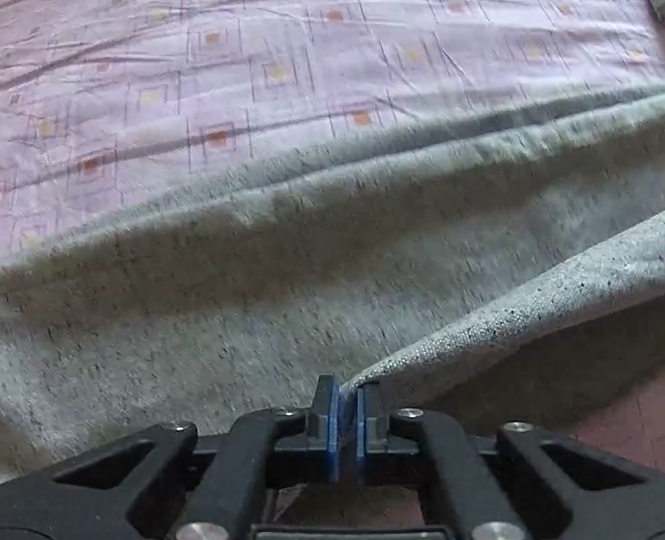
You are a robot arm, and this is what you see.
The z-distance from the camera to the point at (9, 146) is 29 centimeters.
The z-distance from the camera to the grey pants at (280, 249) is 23 centimeters.
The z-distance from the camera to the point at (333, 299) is 23 centimeters.
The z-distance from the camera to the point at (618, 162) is 24 centimeters.
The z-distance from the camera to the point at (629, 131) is 24 centimeters.
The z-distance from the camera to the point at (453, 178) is 24 centimeters.
